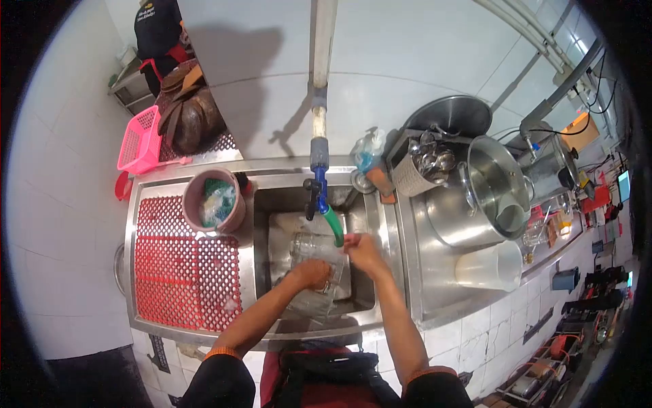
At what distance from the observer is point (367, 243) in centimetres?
44.9

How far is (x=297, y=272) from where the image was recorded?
492mm

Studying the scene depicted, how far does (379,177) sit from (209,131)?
609 millimetres

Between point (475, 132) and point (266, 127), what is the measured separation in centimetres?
66.1

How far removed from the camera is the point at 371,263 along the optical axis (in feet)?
1.37

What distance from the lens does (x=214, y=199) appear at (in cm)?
54.7

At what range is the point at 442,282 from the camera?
0.59m

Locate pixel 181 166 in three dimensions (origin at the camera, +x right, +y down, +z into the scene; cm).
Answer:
(-53.7, -15.3, 62.1)

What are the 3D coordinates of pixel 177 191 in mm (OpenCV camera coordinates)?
(-534, -59, 605)

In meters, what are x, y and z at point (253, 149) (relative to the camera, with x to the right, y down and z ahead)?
(-0.227, -0.180, 0.600)

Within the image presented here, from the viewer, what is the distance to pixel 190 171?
0.61 meters

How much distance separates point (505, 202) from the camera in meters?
0.50

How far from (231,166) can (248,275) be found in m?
0.35

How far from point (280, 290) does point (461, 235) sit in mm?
570

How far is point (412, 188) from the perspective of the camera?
1.886 feet

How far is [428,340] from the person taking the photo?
4.173 feet

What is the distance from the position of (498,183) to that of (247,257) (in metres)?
0.90
